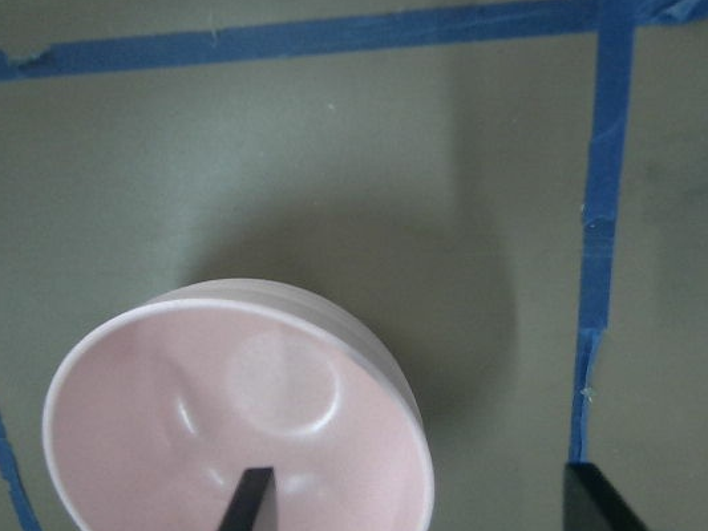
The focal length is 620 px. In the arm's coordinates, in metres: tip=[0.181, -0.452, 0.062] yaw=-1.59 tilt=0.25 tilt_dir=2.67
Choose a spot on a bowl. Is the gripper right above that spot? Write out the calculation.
Bowl: at (211, 441)
Going straight down, the gripper lands at: (427, 367)
Error right in the picture ≈ -0.085 m
Error up in the picture ≈ -0.036 m
Picture right, in the arm's axes = (cos(yaw), sin(yaw)) = (cos(-1.59), sin(-1.59)) = (-0.019, -1.000)
Picture up, in the arm's axes = (-sin(yaw), cos(yaw)) = (1.000, -0.019)
Move = error right × picture right + error up × picture up = -0.085 × (-0.019, -1.000) + (-0.036) × (1.000, -0.019) = (-0.034, 0.086) m
Target = tip + move = (0.181, -0.452) + (-0.034, 0.086) = (0.147, -0.366) m
Length of the move = √((-0.034)² + 0.086²) = 0.092 m
Lined up (within 0.02 m)? 0.092 ≥ 0.02, so no
